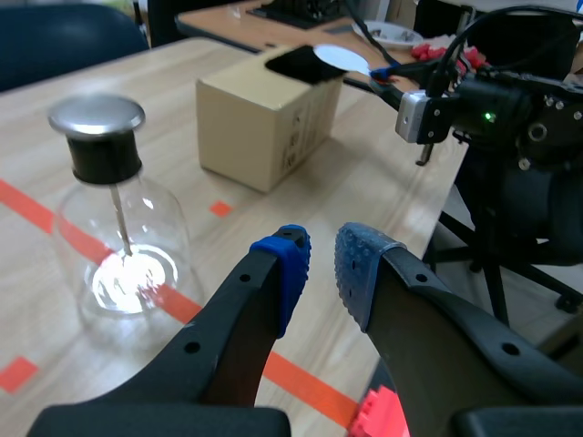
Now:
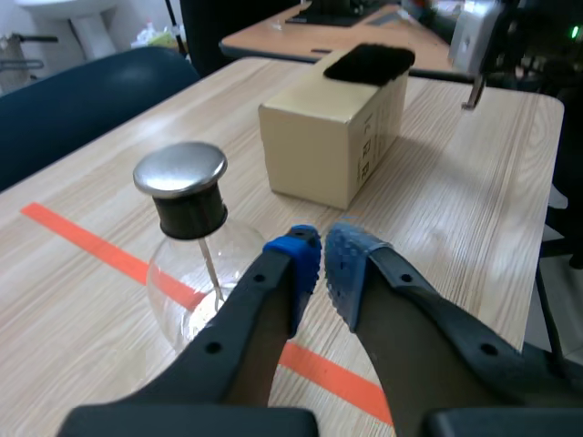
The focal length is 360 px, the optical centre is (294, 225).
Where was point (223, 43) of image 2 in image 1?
[179, 19]
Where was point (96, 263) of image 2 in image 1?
[5, 210]
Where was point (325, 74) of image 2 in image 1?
[266, 65]
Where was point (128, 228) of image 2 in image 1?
[46, 181]
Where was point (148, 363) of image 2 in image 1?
[46, 310]
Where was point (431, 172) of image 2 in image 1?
[351, 172]
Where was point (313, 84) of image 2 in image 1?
[253, 71]
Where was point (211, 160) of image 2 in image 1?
[130, 113]
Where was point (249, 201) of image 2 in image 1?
[176, 173]
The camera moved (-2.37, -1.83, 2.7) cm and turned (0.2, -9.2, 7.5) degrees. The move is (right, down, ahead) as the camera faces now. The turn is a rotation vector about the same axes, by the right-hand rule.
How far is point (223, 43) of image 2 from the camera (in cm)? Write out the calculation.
Match in image 1: (179, 19)
Lens distortion: small
Corrected for the turn = (179, 19) rotated by (-0.2, 9.2, -7.5) degrees = (216, 42)
Shift in x = 216 − 223 = -7 px, too small to triangulate
Depth ≈ 82.9 cm
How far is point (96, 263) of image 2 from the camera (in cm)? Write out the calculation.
Match in image 1: (5, 210)
Lens distortion: small
Corrected for the turn = (5, 210) rotated by (-0.2, 9.2, -7.5) degrees = (90, 243)
Shift in y = 243 − 263 = -20 px
Pixels from centre = 243 − 225 = 18 px
Depth = (focal length × move down − pixels from centre × move ahead) / shift = (360 × (-1.83) − 18 × 2.7) / (-20) = (-658.8 − 48.6) / (-20) = -707.4 / (-20) = 35.4 cm
